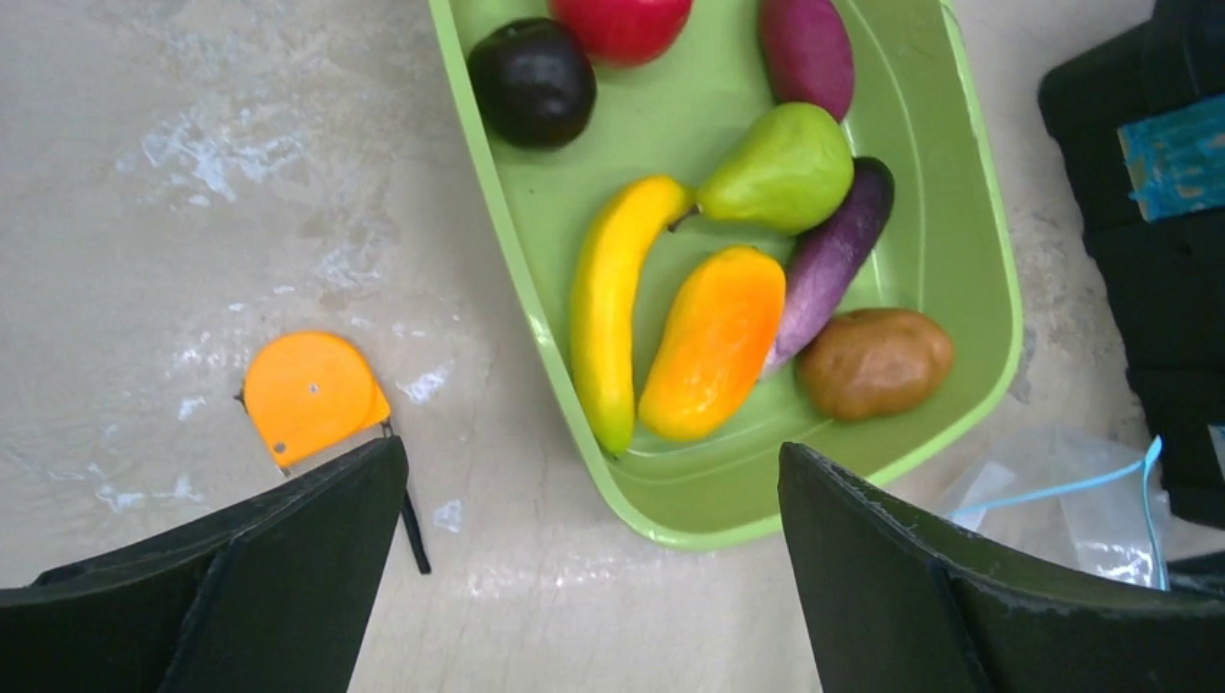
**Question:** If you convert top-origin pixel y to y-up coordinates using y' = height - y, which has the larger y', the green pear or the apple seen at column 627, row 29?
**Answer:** the apple

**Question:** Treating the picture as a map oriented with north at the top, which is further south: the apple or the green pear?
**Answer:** the green pear

